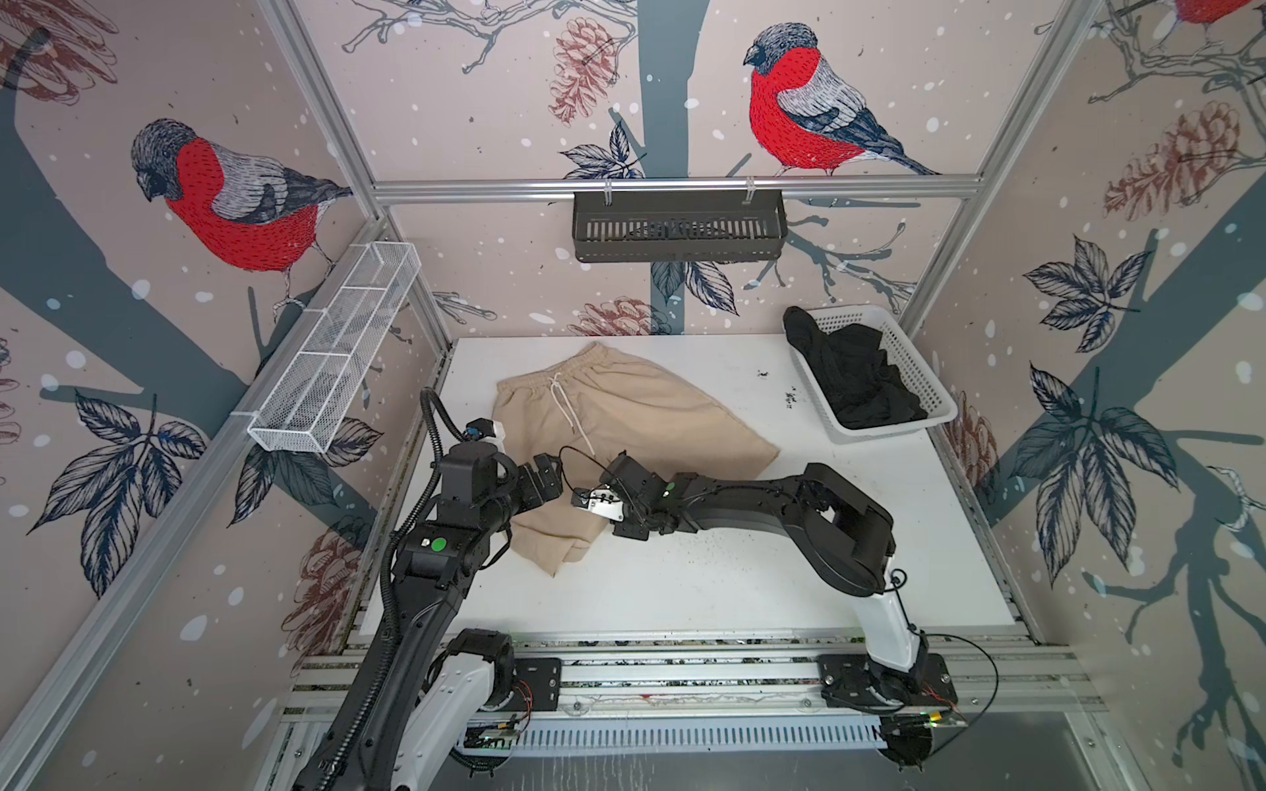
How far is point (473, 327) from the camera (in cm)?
123.3
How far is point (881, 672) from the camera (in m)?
0.657
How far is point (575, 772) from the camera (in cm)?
67.5
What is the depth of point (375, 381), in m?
0.989
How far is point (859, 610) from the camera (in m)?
0.586
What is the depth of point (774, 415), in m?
1.072
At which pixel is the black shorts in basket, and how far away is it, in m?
(850, 364), 1.100 m
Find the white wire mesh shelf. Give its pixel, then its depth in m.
(343, 322), 0.827 m
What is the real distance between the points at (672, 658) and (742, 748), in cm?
15.2
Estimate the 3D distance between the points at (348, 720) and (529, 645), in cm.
43.0
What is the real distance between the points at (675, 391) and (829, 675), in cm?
61.0
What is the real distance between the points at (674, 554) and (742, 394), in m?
0.411
